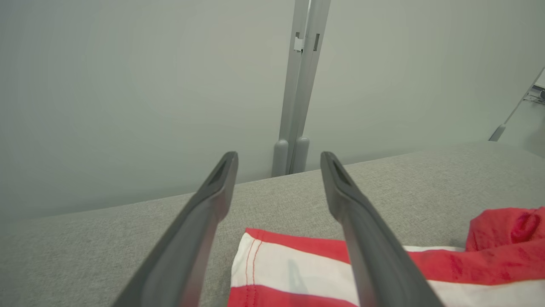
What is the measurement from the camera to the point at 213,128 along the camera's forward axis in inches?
18.89

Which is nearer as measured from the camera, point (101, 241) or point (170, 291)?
point (170, 291)

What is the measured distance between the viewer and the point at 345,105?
1.889 feet

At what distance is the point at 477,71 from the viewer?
680 mm

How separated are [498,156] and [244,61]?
541mm

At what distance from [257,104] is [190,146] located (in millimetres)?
184

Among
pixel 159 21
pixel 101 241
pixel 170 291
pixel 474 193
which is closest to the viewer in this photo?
pixel 170 291

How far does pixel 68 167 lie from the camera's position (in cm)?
41.5

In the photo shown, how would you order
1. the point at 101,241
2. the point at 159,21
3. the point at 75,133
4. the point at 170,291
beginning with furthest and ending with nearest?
the point at 75,133
the point at 159,21
the point at 101,241
the point at 170,291

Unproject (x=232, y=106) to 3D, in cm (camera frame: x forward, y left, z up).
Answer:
(46.8, 8.9, 9.0)

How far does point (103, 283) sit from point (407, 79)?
2.468 ft

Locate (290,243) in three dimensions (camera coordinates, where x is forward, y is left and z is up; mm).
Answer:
(171, -15, -80)

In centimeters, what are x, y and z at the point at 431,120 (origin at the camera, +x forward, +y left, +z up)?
(73.4, -57.5, 9.3)

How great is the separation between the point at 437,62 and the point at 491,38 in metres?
0.233

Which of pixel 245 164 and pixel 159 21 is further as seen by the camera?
pixel 245 164

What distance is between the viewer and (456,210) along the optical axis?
0.781ft

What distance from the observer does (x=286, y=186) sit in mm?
261

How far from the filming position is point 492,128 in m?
0.913

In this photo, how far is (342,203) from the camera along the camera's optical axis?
7.7 centimetres

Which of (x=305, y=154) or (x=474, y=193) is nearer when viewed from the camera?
(x=474, y=193)

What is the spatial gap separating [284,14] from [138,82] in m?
0.308

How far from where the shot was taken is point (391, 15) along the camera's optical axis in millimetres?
479

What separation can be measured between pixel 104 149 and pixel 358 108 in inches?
25.07
